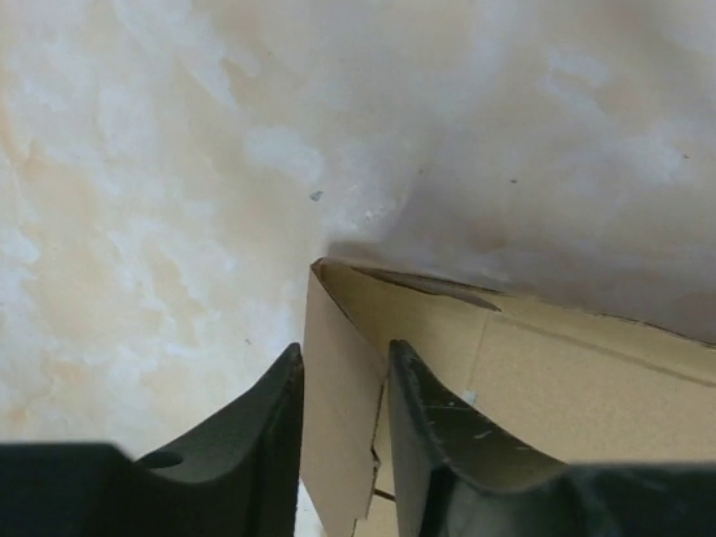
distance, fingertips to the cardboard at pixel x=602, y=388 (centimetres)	7
